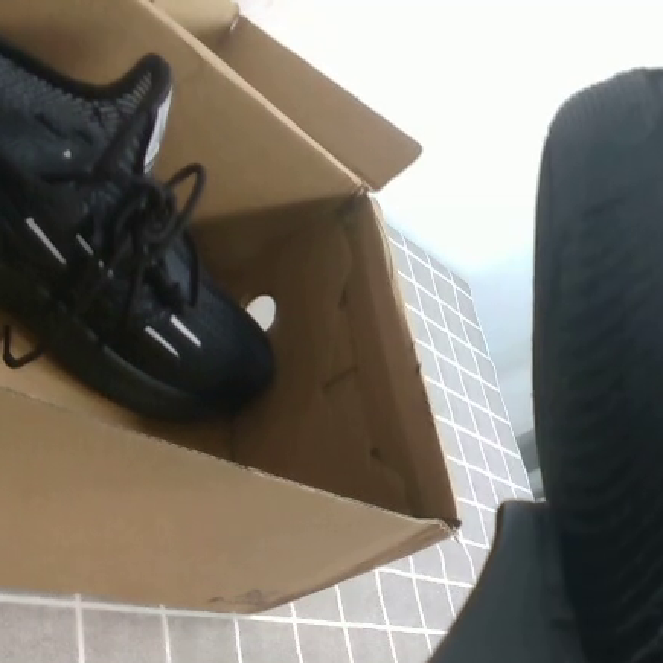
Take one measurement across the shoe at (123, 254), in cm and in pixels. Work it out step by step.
Actual size ≈ 14.8 cm
Opposite edges: (123, 78), (123, 404)
Size in pixels = 404 - 78 = 326 px
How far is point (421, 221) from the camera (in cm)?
93.0
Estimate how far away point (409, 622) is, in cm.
61.3
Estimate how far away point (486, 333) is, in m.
1.141
